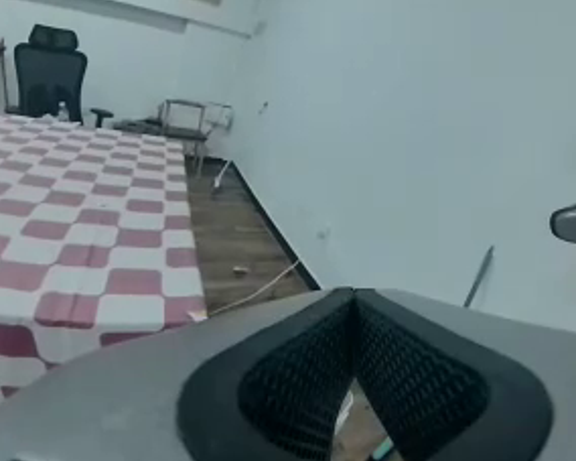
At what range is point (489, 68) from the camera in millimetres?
742

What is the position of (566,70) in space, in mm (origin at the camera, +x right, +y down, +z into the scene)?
(743, -387, 532)

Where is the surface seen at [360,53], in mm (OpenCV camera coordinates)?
(345, -876, 1330)

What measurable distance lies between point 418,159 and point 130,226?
0.95 m

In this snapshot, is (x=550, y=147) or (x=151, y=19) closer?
(x=550, y=147)

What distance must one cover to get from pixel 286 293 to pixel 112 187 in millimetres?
1175

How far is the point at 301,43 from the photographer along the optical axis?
1893mm

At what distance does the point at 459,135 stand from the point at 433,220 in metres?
0.32

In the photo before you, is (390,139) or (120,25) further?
(120,25)

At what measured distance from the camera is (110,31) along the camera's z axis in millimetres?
2342

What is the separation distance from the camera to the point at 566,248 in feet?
2.02

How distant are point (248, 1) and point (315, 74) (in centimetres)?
167.3

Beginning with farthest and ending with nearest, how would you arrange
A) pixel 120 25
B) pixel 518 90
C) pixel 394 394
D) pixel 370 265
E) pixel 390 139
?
1. pixel 120 25
2. pixel 370 265
3. pixel 390 139
4. pixel 518 90
5. pixel 394 394

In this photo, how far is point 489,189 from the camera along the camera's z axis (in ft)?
2.65

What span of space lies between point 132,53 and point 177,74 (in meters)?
0.47

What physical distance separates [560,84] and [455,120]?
373 mm

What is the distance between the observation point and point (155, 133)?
106.55 inches

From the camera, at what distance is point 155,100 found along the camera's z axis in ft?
9.23

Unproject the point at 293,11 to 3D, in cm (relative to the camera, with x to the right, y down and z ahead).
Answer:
(-2.0, -172.0, 204.2)

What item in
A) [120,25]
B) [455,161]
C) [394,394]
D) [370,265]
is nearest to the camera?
[394,394]

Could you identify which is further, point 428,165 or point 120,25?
point 120,25

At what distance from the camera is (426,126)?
1006mm

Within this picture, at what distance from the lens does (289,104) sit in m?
2.05
